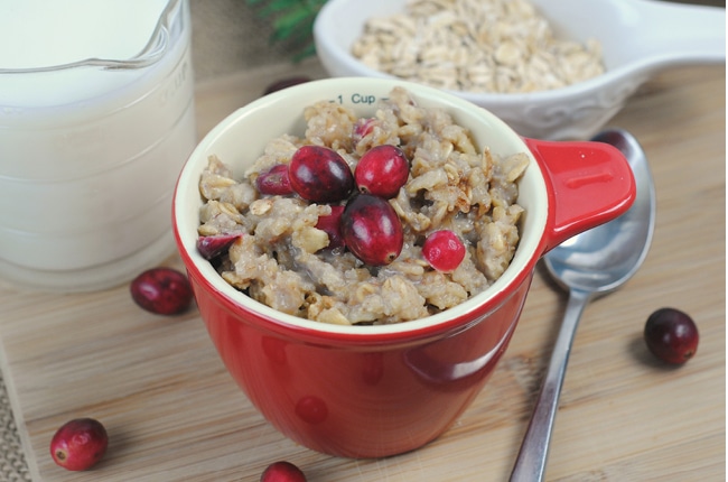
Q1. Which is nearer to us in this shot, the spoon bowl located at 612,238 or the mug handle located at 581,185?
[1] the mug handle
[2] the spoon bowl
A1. 1

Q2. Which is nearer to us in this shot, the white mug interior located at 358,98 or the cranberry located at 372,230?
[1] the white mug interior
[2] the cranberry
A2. 2

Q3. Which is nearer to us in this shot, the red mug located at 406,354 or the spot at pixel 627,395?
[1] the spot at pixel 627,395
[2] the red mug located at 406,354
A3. 2

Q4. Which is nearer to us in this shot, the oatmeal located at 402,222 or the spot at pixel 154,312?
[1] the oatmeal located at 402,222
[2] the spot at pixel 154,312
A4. 1

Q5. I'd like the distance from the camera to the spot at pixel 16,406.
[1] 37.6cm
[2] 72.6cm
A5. 1

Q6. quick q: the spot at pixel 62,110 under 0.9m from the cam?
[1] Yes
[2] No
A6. 1

